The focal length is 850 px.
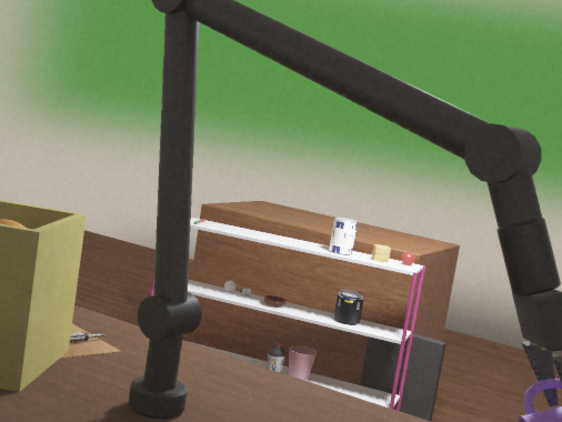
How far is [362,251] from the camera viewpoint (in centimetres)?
292.4

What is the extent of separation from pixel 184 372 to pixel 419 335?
64.29 inches

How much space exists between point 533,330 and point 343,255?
1835 millimetres

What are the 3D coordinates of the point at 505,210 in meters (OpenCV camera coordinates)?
(0.224, -0.001, 0.844)

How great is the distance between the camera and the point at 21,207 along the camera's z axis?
131.9cm

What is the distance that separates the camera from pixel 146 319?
1.136 meters

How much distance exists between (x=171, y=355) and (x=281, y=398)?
22.6cm

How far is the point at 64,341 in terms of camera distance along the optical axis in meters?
1.325

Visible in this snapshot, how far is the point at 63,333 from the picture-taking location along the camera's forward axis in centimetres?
131.3

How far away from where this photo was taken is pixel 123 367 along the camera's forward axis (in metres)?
1.318

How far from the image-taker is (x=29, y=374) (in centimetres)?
118.3

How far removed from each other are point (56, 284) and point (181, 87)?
35.1 cm

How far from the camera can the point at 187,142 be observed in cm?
112.6

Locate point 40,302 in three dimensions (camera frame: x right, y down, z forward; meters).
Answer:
(-0.331, 0.126, 1.179)

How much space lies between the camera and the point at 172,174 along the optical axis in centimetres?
112.2

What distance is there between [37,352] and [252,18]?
0.555m

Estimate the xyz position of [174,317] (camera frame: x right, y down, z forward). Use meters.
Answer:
(-0.139, 0.139, 1.120)
